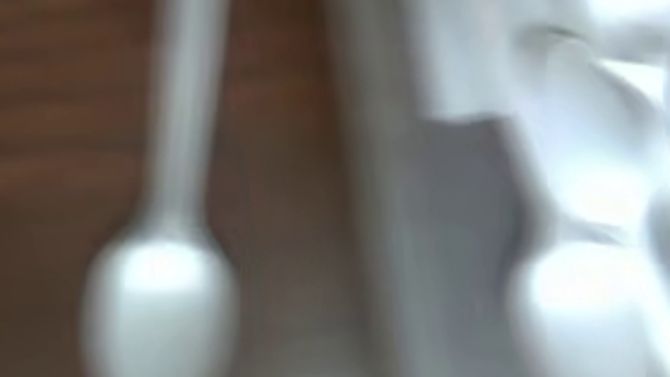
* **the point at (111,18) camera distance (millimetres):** 229
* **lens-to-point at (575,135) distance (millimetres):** 242
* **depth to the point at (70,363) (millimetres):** 239
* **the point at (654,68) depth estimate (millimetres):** 239
